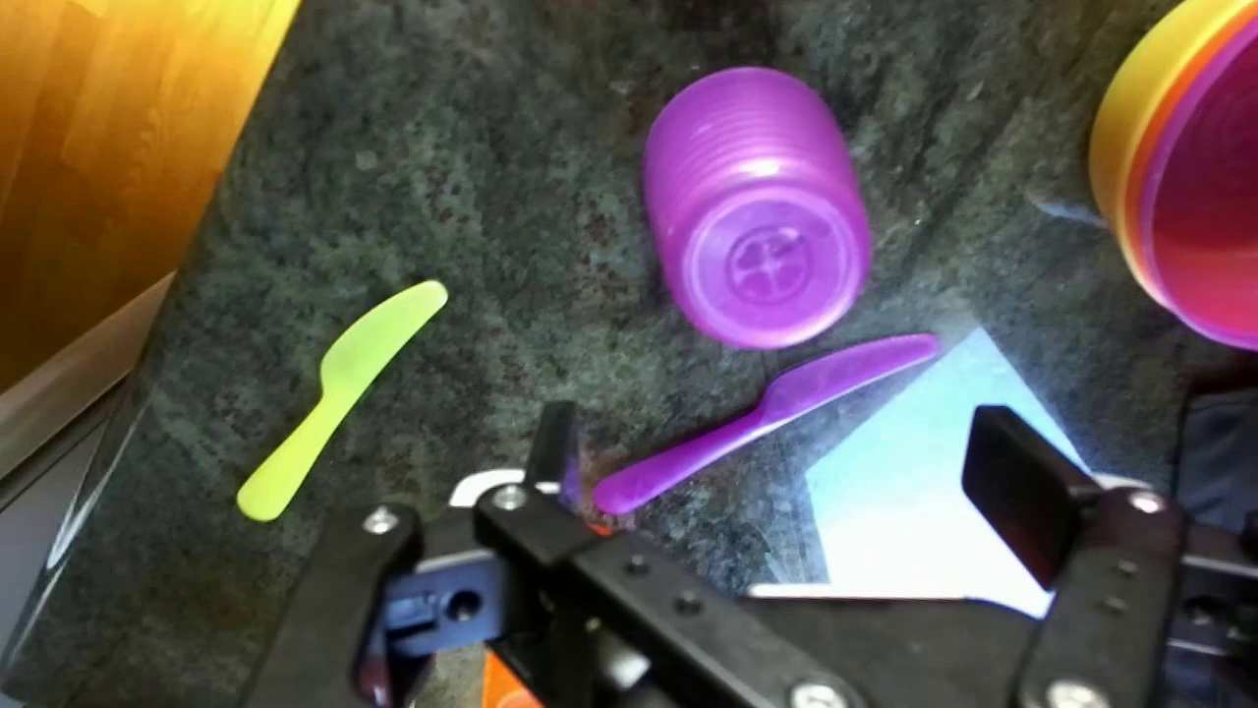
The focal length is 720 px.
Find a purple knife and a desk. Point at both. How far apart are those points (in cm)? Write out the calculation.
Purple knife: pixel (782, 401), depth ≈ 31.8 cm
Desk: pixel (492, 177), depth ≈ 27.5 cm
Difference across the image ≈ 14.8 cm
Depth difference = 31.8 − 27.5 = 4.3 cm
Total distance = √(difference across the image² + depth difference²) = √(14.8² + 4.3²) = 15.4 cm
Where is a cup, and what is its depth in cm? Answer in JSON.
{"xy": [757, 210], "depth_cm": 19.0}
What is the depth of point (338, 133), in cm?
26.8
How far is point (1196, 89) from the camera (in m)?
0.194
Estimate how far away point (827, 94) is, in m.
0.254
